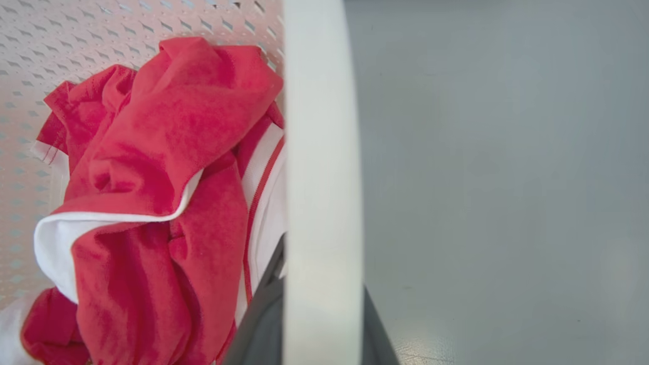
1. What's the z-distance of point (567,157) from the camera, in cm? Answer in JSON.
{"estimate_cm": 35.3}
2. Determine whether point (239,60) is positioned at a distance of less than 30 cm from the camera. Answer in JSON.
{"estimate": true}
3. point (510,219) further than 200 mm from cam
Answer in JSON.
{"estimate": true}
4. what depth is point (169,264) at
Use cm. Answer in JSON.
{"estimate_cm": 14.1}
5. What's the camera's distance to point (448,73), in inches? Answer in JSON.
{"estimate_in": 15.3}
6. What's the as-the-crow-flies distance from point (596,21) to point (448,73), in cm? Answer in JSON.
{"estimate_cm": 17.3}
